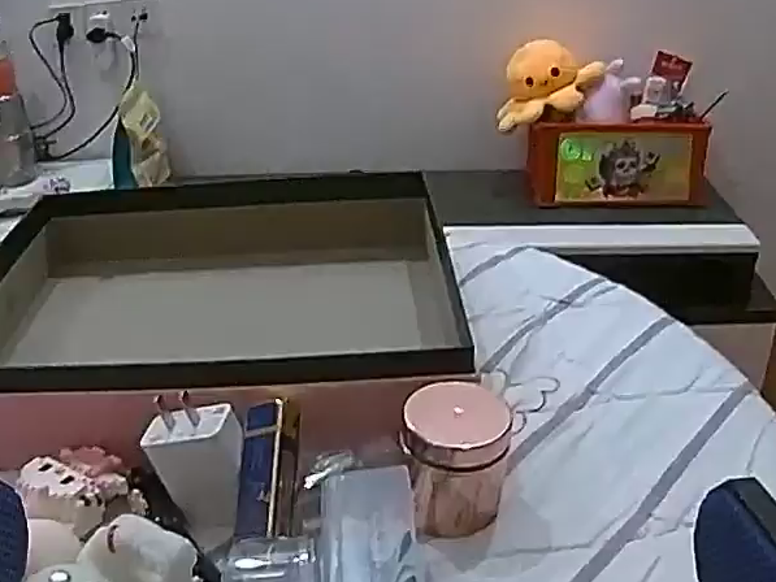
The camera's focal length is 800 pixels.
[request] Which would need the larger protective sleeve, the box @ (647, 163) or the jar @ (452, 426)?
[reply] the box
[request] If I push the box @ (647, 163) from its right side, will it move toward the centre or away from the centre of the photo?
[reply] toward the centre
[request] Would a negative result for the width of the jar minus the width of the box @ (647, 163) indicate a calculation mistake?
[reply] no
